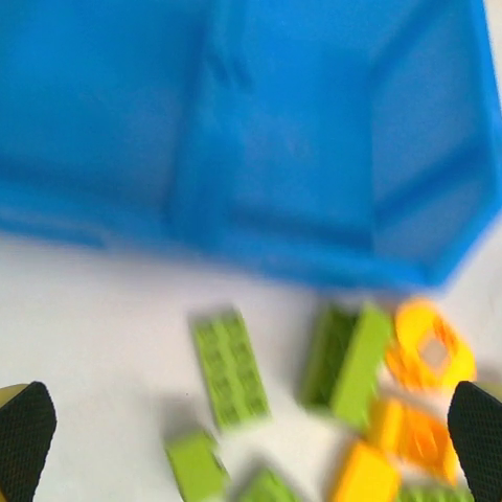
If only the right half of the picture were kept, would the lime green brick at (350, 344) be cropped out?
a) yes
b) no
b
Measuring the gap starting at the gripper and ending at the lime green brick at (350, 344), which direction would the ruler point, from the camera's view, left or right?
a) left
b) right
b
